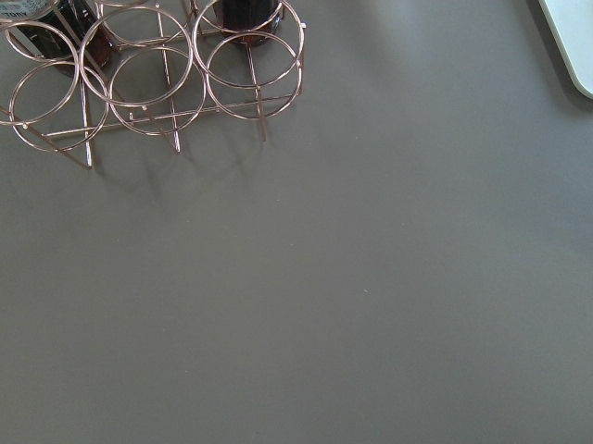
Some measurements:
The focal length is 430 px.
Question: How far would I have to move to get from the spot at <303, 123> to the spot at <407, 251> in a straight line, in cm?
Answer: 17 centimeters.

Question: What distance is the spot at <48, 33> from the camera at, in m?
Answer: 0.37 meters.

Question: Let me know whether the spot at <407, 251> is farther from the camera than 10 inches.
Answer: Yes.

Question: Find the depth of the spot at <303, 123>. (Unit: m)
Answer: 0.45 meters.

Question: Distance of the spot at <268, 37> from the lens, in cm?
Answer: 44 centimeters.

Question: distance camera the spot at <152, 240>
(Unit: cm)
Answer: 42 centimeters.

